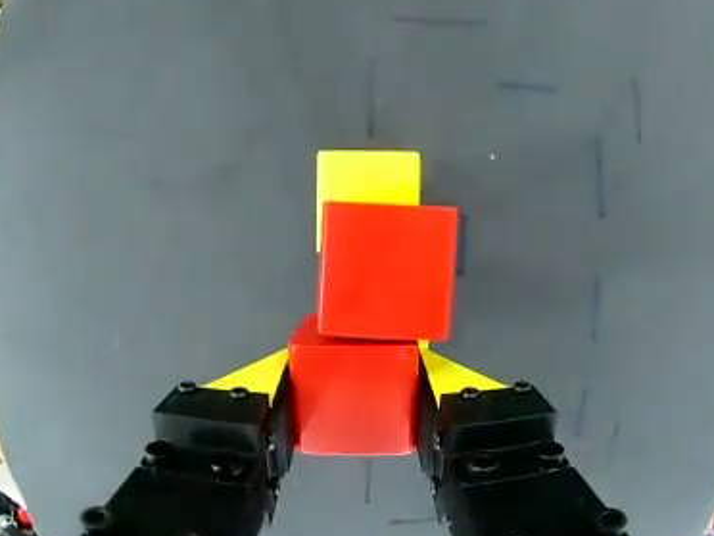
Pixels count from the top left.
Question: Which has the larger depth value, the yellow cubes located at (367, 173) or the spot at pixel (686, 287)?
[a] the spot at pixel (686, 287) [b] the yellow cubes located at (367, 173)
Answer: a

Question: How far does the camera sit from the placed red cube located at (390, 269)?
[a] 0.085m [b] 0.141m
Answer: a

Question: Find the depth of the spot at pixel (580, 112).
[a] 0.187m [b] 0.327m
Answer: a

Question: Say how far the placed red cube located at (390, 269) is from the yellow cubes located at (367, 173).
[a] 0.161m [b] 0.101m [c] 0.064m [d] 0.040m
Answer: d

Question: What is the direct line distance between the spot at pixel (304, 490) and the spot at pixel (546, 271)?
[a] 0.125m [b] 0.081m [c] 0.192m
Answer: c

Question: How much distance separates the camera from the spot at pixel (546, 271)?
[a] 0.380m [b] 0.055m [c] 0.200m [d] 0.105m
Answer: c

